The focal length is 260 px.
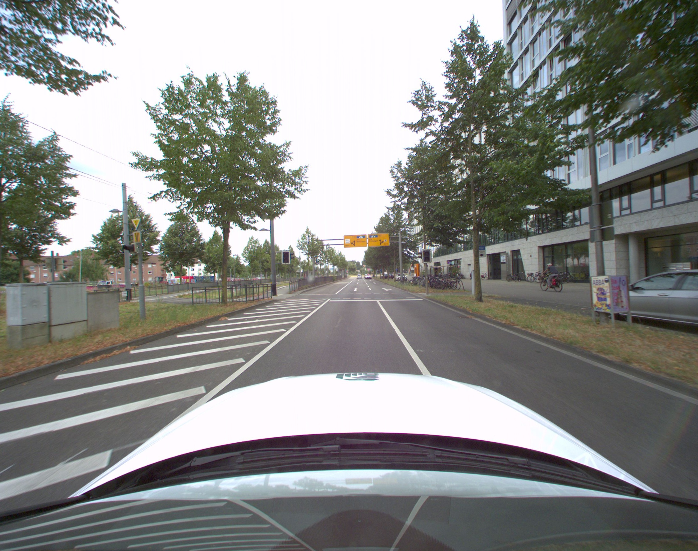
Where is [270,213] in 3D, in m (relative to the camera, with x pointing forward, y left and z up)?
(10.91, 3.49, 2.50)

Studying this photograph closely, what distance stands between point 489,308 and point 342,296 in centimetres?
1045

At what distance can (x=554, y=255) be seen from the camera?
25.6m

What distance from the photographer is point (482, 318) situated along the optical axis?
859 centimetres

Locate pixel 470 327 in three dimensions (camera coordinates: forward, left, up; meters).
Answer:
(7.26, -3.24, -1.47)

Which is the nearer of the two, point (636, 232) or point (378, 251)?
point (636, 232)

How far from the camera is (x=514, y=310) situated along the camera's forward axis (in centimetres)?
886

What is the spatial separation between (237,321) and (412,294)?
42.4ft

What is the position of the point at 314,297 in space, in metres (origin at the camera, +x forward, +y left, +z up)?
(18.18, 2.72, -1.60)

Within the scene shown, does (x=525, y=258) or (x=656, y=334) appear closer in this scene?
(x=656, y=334)

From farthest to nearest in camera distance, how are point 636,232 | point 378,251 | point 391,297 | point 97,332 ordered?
point 378,251 → point 636,232 → point 391,297 → point 97,332

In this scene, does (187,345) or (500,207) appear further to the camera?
(500,207)

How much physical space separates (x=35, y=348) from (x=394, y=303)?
479 inches

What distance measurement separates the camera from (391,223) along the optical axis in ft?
135

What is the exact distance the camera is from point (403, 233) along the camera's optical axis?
40256 millimetres

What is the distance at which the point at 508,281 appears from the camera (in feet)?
98.5

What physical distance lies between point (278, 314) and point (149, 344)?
471 cm

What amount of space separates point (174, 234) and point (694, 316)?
51013 mm

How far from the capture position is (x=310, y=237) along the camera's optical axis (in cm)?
3283

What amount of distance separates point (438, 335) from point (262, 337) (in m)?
4.34

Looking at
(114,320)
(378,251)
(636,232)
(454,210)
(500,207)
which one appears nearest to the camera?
(114,320)

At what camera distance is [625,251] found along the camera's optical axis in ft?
62.6

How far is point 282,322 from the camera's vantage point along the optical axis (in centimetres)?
854
